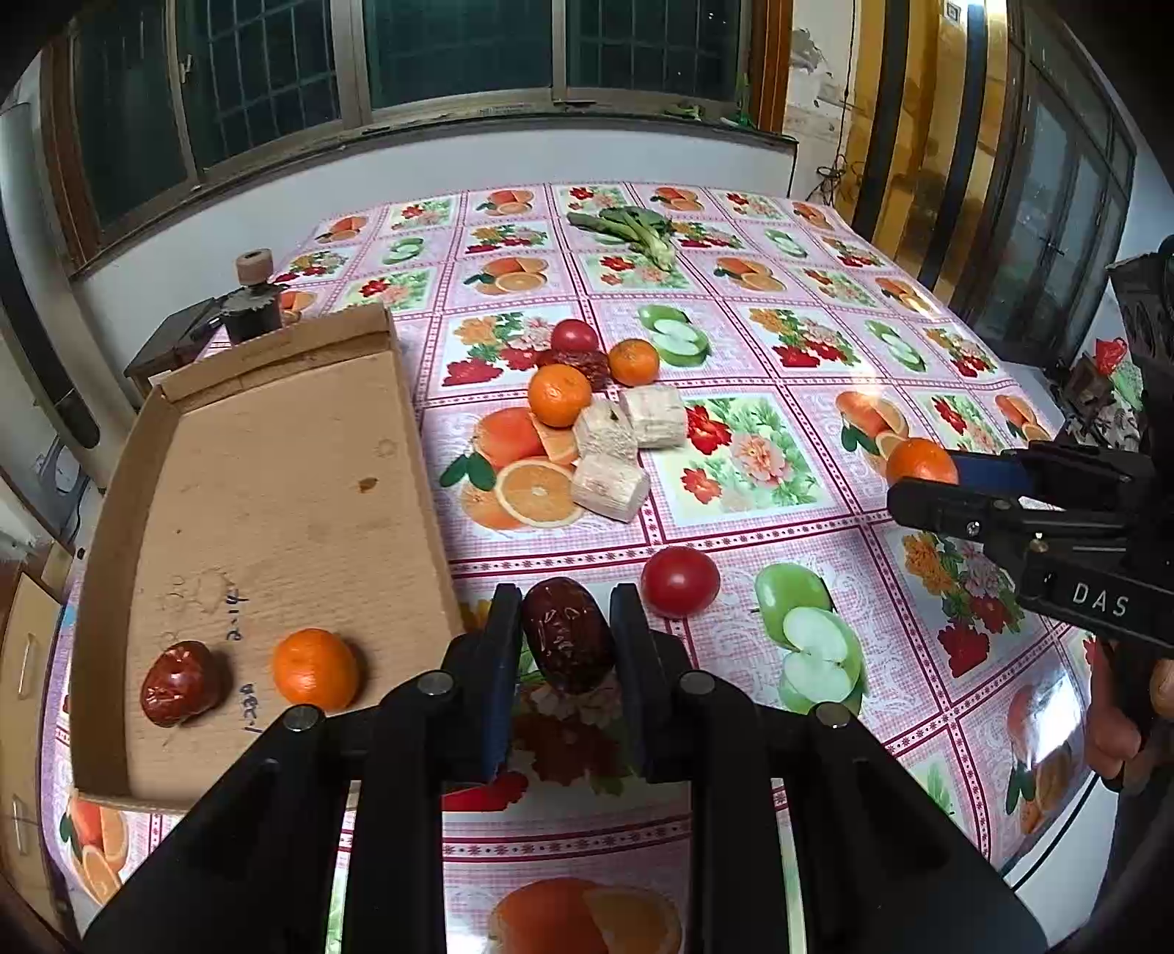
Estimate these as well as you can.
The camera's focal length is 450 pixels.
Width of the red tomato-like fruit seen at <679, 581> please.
About 3.3 cm.
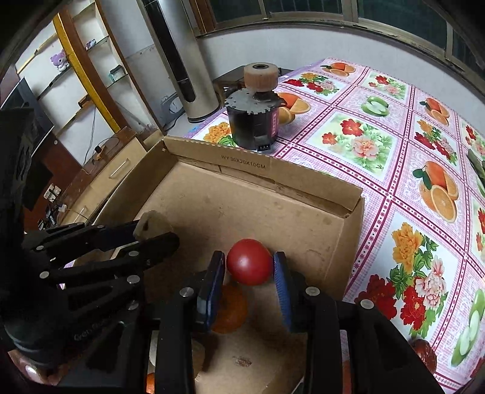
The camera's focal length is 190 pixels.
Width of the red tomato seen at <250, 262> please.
About 3.1 cm.
